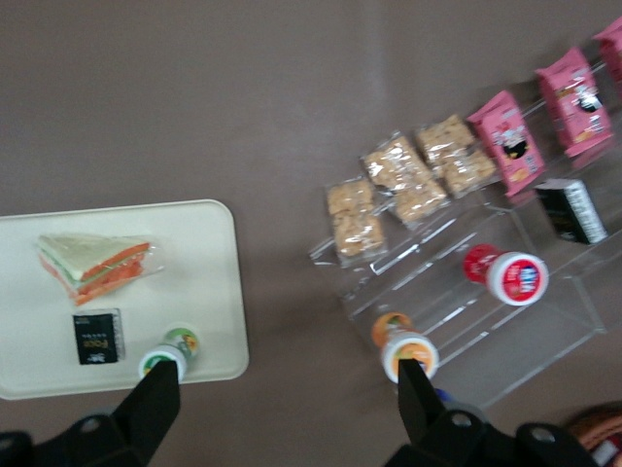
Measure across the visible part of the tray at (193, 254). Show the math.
Physical span ≈ 26.7 cm
Edges: (111, 208), (125, 388)
Apparent span = sqrt((125 - 111)^2 + (388 - 208)^2) = 181 px
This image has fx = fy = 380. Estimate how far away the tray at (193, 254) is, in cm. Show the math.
Depth = focal length * physical span / apparent span = 380 * 26.7 / 181 = 56.1 cm
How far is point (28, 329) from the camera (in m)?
0.53
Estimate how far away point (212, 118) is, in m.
0.51
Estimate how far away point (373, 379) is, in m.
0.57
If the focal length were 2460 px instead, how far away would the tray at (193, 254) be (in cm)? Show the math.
Depth = focal length * physical span / apparent span = 2460 * 26.7 / 181 = 362.9 cm
